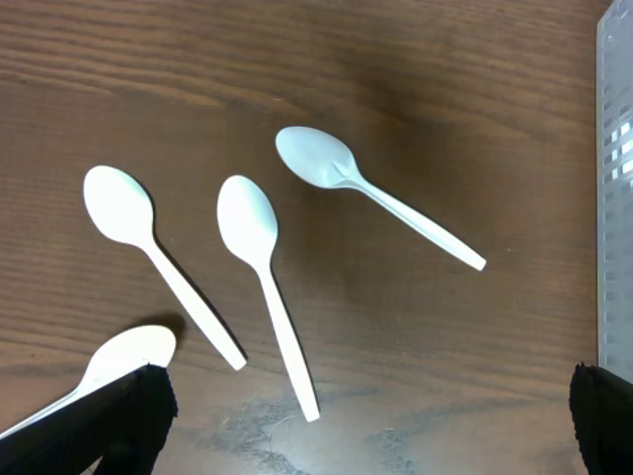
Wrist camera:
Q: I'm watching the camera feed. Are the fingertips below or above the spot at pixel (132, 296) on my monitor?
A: below
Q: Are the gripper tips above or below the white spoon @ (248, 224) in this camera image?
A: below
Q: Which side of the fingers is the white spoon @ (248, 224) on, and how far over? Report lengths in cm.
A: 7.8 cm left
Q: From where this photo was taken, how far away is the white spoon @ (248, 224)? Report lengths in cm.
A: 28.5 cm
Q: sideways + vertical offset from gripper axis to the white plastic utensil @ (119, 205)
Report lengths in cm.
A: 16.5 cm left, 3.3 cm down
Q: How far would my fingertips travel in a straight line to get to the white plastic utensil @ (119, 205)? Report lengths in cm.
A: 25.6 cm
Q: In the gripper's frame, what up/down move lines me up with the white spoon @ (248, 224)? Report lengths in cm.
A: 4.5 cm down
